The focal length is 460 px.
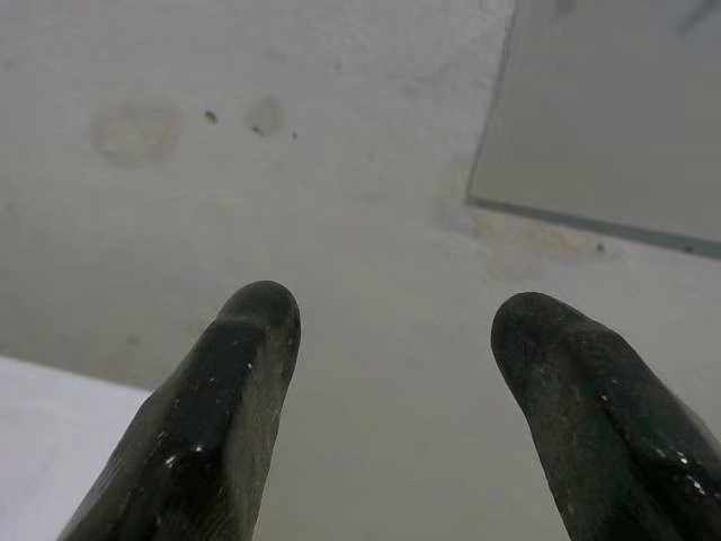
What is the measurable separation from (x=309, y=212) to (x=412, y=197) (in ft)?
0.25

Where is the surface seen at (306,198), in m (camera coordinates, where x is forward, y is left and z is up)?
(0.332, 0.041, 0.051)

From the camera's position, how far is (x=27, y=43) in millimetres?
329

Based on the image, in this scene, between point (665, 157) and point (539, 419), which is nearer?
point (539, 419)

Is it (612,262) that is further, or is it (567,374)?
(612,262)

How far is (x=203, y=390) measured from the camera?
63 mm

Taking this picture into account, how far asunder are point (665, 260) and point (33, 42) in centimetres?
45.7

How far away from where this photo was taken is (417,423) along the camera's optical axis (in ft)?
1.30

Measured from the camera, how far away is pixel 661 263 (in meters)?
0.29

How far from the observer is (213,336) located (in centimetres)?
7.4

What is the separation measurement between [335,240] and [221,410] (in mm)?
283

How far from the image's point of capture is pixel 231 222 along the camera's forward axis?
13.97 inches

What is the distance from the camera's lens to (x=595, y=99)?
0.26 meters

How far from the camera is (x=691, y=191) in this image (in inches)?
10.65

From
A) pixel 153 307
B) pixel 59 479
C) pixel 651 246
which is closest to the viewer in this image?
pixel 59 479

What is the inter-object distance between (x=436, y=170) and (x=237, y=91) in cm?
14.4

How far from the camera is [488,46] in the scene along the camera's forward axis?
263 millimetres

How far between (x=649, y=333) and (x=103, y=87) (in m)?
0.42

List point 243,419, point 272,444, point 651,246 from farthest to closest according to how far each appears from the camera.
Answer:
point 651,246 → point 272,444 → point 243,419

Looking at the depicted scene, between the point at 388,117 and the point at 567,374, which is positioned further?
the point at 388,117

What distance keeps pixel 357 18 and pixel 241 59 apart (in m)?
0.08

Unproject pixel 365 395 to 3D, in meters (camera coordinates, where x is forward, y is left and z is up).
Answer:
(0.396, -0.001, -0.107)

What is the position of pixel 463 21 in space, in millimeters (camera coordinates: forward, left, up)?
(261, -56, 141)
